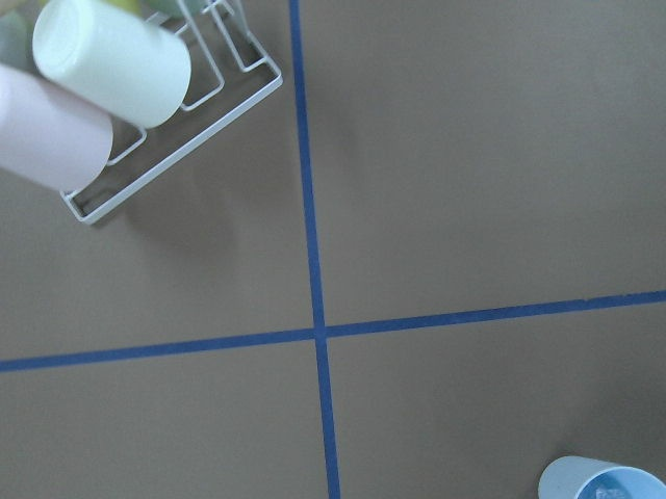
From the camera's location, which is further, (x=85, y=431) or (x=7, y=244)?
(x=7, y=244)

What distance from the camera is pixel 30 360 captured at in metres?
0.43

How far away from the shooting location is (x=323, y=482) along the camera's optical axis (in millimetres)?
403

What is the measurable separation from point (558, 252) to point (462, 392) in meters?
0.15

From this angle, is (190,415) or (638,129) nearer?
(190,415)

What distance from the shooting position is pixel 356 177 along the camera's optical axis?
1.470 ft

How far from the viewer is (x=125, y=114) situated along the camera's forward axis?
35.4 centimetres

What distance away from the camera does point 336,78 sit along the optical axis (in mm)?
466

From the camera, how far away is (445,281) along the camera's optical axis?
428 millimetres

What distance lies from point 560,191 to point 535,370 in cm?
16.2

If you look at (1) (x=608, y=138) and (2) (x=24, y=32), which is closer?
(2) (x=24, y=32)

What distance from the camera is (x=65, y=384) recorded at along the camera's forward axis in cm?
42.4

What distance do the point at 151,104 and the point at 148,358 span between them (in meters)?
0.22

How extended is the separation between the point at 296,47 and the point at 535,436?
41.5cm

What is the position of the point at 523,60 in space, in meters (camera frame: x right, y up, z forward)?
(0.182, 0.184, 0.463)

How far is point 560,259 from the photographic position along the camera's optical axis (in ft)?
1.41

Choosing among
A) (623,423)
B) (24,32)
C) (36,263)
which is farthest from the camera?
(36,263)

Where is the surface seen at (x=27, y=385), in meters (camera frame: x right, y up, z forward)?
(-0.270, -0.117, 0.425)

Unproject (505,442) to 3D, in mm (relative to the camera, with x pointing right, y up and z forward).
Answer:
(143, -159, 403)

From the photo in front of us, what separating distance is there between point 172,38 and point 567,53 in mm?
361

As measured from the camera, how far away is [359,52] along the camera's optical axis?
0.47 metres

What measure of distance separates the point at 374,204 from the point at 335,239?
1.90 inches

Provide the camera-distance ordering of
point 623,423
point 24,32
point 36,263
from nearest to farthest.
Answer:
point 24,32 < point 623,423 < point 36,263
